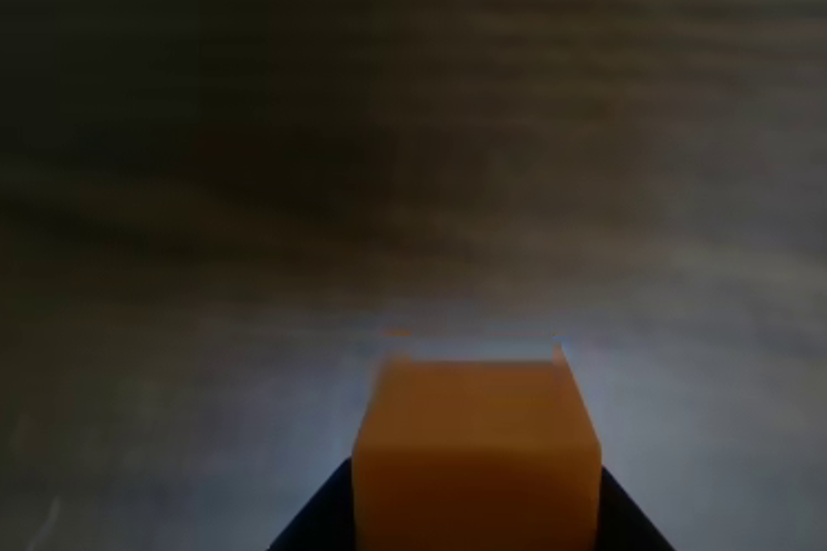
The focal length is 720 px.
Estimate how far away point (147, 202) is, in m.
0.17
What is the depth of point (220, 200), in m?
0.17
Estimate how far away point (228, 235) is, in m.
0.17
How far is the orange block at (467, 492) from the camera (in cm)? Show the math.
Real span ~ 2.7 cm
Opposite edges: (354, 492), (598, 492)
Span in the image = 598 - 354 = 244 px
Depth = focal length * real span / span in the image = 720 * 2.7 / 244 = 8.0 cm
